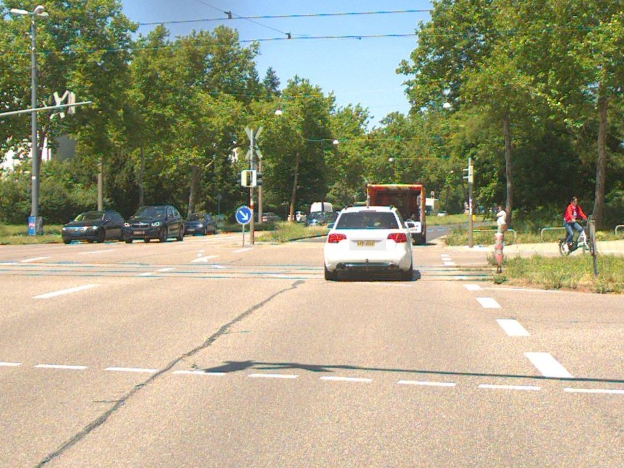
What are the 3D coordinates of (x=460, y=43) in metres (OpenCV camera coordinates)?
(7.12, -8.68, 49.60)

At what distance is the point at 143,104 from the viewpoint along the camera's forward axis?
68.4 metres

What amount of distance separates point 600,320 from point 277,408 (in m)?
6.22

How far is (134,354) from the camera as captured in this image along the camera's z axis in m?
10.5

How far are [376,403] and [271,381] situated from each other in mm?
1277

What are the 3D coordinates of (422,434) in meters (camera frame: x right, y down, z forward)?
(0.73, 1.27, 6.95)

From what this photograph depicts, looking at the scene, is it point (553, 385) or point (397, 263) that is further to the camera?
point (397, 263)

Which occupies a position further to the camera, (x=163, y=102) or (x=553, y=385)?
(x=163, y=102)

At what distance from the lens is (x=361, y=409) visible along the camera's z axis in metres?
7.70

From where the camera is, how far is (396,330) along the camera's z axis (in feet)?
39.7

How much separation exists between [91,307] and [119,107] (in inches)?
1777

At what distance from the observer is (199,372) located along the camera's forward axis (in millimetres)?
9397

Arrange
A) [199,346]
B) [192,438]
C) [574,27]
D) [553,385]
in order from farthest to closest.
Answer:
[574,27], [199,346], [553,385], [192,438]

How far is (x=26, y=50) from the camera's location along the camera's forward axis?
5614 cm

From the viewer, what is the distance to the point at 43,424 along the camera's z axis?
24.3 ft

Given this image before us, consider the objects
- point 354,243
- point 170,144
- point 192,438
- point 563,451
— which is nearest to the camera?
point 563,451

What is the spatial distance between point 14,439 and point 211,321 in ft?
21.2

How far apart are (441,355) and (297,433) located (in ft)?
11.7

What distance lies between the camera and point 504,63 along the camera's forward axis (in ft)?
143

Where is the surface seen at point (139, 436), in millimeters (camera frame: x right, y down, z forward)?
(-1125, 1263, 7006)

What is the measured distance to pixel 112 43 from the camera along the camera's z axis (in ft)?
194

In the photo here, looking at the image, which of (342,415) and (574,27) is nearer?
(342,415)

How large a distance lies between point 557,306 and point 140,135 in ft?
161
